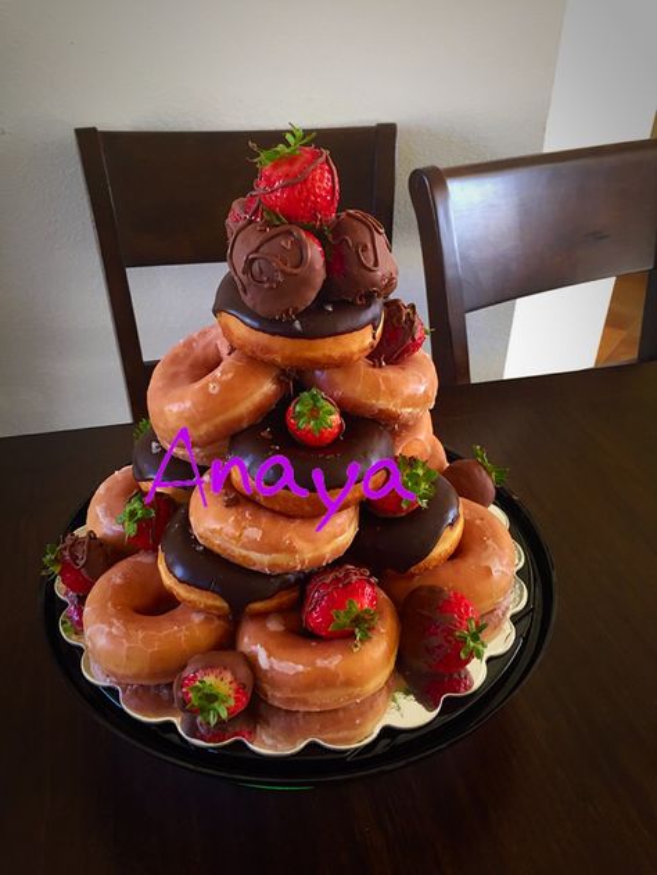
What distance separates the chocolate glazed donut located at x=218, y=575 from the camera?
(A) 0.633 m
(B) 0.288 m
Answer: A
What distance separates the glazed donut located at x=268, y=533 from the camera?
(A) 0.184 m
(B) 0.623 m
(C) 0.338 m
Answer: B
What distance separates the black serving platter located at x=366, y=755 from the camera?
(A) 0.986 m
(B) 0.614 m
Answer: B
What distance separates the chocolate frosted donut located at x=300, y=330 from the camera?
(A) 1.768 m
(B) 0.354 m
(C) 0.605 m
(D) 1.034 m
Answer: C
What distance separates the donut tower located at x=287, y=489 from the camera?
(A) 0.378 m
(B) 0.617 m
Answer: B
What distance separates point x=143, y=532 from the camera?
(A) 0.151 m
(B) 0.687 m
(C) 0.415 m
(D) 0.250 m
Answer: B
